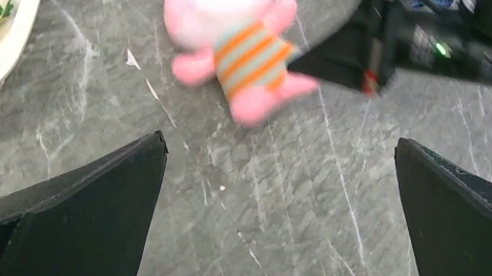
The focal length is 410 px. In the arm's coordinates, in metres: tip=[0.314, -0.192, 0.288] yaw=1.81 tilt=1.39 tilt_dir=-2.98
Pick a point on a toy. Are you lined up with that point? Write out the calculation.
Toy: at (226, 16)
Spot straight below the gripper: (169, 245)
Gap right in the picture ~ 0.010 m
Gap up in the picture ~ 0.199 m
Picture right, in the arm's axes = (cos(yaw), sin(yaw)) = (cos(1.81), sin(1.81)) = (-0.237, 0.972)
Picture up, in the arm's axes = (-sin(yaw), cos(yaw)) = (-0.972, -0.237)
Move = gap right * picture right + gap up * picture up = 0.010 * (-0.237, 0.972) + 0.199 * (-0.972, -0.237) = (-0.196, -0.037) m
Goal = tip + move = (0.314, -0.192) + (-0.196, -0.037) = (0.118, -0.229) m
Length of the move = sqrt((-0.196)**2 + (-0.037)**2) = 0.199 m
Lined up (within 0.02 m)? 0.199 >= 0.02, so no
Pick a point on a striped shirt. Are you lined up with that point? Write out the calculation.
Striped shirt: at (251, 57)
Spot straight below the gripper: (169, 245)
Gap right in the picture ~ 0.040 m
Gap up in the picture ~ 0.165 m
Picture right, in the arm's axes = (cos(yaw), sin(yaw)) = (cos(1.81), sin(1.81)) = (-0.237, 0.972)
Picture up, in the arm's axes = (-sin(yaw), cos(yaw)) = (-0.972, -0.237)
Move = gap right * picture right + gap up * picture up = 0.040 * (-0.237, 0.972) + 0.165 * (-0.972, -0.237) = (-0.170, 0.000) m
Goal = tip + move = (0.314, -0.192) + (-0.170, 0.000) = (0.144, -0.192) m
Length of the move = sqrt((-0.170)**2 + 0.000**2) = 0.170 m
Lined up (within 0.02 m)? 0.170 >= 0.02, so no
